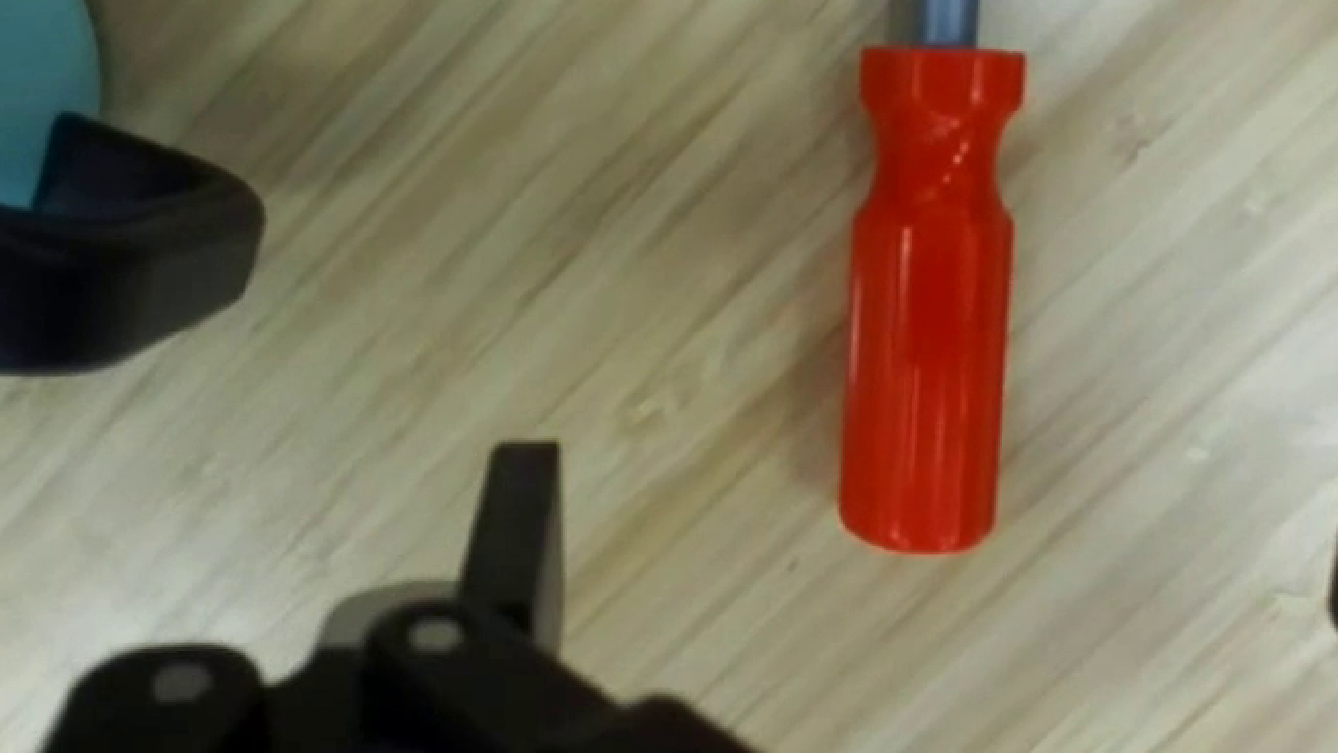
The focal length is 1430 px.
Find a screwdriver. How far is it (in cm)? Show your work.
Position in the image: (934, 298)
Edge pixels: (868, 121), (1006, 128)
Size in the image = √((1006 − 868)² + (128 − 121)²) = 138 px
Actual size ≈ 2.1 cm
Depth = focal length × actual size ÷ size in the image = 1430 × 2.1 ÷ 138 = 21.8 cm
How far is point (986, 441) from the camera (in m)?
0.227
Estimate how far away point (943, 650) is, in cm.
25.2
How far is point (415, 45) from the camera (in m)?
0.232
